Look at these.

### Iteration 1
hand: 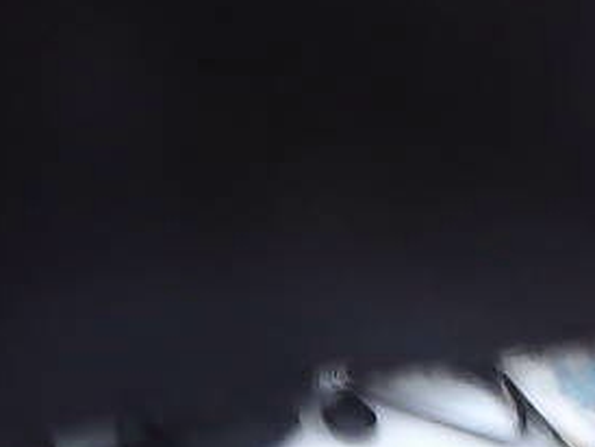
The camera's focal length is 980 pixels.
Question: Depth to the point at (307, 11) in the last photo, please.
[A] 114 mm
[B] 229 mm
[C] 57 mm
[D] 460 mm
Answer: D

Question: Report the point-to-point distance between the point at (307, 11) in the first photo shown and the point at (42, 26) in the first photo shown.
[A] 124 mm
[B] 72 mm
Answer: A


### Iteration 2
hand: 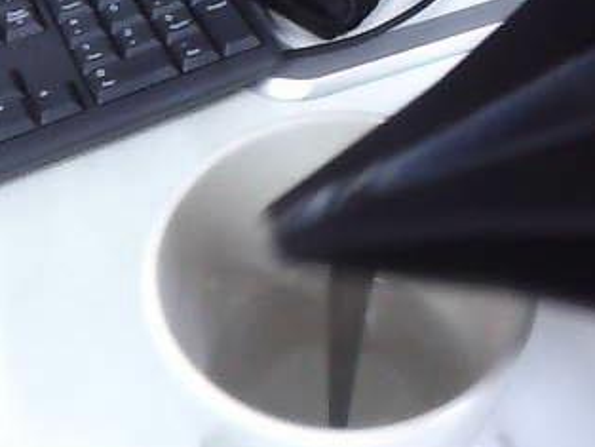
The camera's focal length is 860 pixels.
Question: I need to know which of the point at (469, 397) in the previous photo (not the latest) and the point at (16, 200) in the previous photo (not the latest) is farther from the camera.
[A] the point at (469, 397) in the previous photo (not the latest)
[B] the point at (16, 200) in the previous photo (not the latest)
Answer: A

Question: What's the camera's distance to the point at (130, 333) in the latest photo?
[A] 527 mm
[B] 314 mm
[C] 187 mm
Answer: B


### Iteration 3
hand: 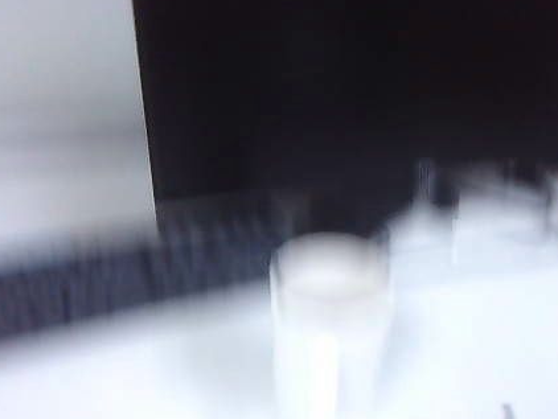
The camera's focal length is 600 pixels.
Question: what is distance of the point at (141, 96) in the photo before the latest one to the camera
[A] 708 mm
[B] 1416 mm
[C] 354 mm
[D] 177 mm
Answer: C

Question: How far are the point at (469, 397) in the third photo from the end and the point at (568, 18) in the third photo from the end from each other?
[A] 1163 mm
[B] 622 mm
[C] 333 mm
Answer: C

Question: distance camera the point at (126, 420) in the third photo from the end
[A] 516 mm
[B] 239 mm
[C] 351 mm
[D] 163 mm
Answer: A

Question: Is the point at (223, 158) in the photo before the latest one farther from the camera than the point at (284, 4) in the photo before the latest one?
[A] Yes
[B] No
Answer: B

